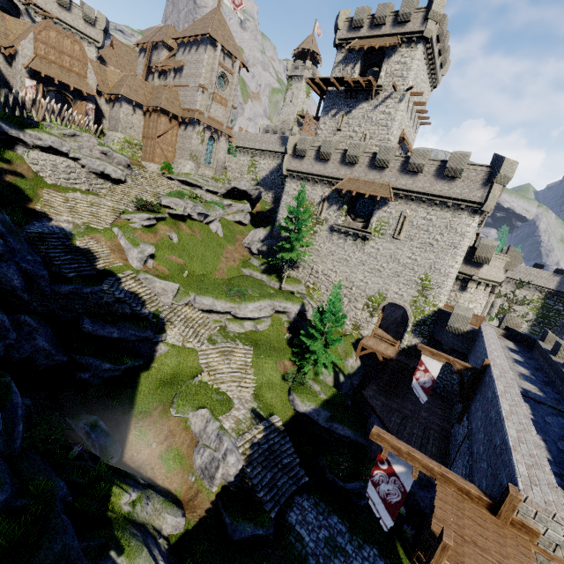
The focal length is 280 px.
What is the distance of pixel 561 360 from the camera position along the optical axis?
18562 millimetres

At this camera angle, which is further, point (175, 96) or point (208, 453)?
point (175, 96)

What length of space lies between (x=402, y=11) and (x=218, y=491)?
145ft

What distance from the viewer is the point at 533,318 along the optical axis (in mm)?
48625

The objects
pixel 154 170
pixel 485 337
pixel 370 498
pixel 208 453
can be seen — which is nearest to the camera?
pixel 370 498

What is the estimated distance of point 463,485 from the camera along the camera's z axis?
286 inches

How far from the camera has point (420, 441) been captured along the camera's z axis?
18281mm

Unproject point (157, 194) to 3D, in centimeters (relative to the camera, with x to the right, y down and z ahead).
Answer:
(-1237, -870, 2797)

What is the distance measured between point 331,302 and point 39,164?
85.1 feet

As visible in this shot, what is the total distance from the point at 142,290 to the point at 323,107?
1211 inches

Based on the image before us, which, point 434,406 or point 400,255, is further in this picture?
point 400,255

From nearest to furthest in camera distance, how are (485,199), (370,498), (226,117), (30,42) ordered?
(370,498) < (485,199) < (30,42) < (226,117)

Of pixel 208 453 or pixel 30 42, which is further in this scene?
pixel 30 42

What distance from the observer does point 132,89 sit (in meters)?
34.2

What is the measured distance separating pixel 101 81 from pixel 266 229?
26.4 metres

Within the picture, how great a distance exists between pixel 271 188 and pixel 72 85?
28816 millimetres

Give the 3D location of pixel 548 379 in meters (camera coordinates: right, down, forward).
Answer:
(16.71, 6.10, 17.67)

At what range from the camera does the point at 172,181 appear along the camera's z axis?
117 ft

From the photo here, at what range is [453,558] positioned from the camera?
223 inches

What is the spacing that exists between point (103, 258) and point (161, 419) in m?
12.3

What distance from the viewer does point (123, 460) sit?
49.6ft

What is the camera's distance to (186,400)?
17641 millimetres

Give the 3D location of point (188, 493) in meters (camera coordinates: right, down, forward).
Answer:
(-4.91, 11.09, 14.76)
